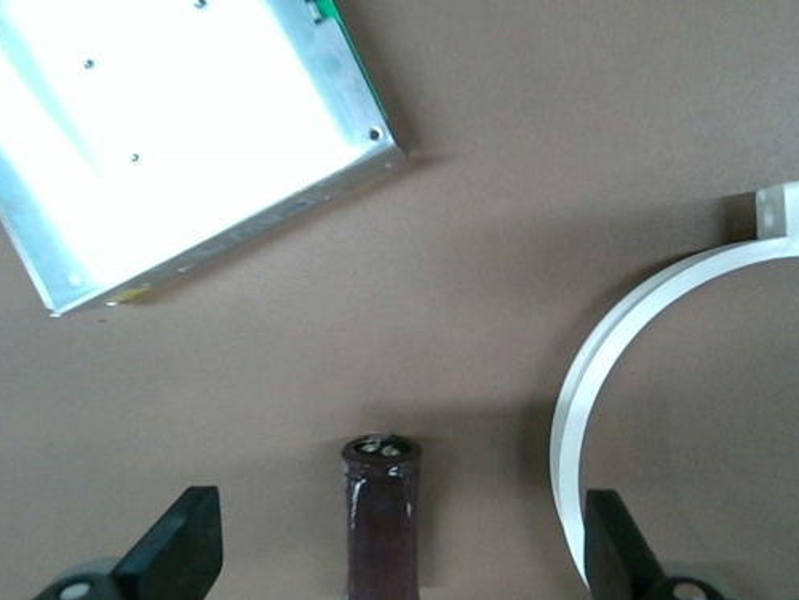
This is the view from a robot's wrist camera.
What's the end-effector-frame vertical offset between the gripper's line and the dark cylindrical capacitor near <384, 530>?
Down: 3.0 centimetres
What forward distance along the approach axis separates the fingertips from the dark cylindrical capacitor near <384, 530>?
5.6 centimetres
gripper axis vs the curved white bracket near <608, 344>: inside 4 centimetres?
Nope
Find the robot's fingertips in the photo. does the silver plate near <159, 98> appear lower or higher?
Higher
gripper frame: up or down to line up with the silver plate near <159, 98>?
Up
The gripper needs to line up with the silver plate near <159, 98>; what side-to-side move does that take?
Left: 8.1 centimetres
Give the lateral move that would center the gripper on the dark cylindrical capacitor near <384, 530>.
Left: 1.0 centimetres
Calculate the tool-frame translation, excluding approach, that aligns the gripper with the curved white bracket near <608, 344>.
Right: 6.7 centimetres and up: 3.9 centimetres
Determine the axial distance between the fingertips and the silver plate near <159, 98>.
4.5 centimetres
